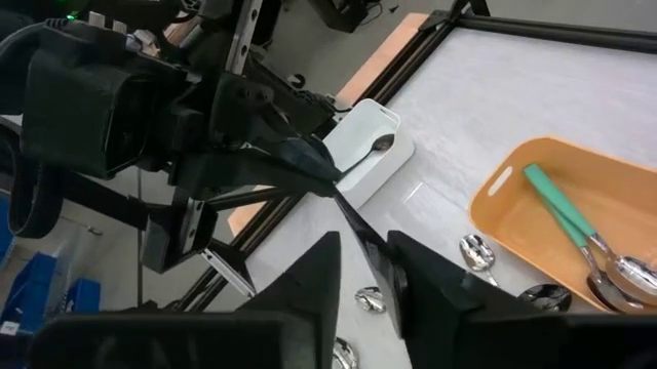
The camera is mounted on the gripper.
1. Left/right offset of the orange bin at column 608, row 185 with respect to the end effector? [cm]
Roughly 31.1 cm right for the orange bin at column 608, row 185.
2. Shift the hand to face the utensil at column 477, row 254: how much over and up or down? [cm]
Move 19.1 cm right and 18.9 cm down.
3. After going 40 cm forward, am I still short of the utensil at column 477, row 254? True or false?
false
4. How far in front of the tool tip does the orange bin at column 608, row 185 sit along the tool axis, ignoring sideways offset? [cm]
Roughly 26.1 cm ahead of the tips.
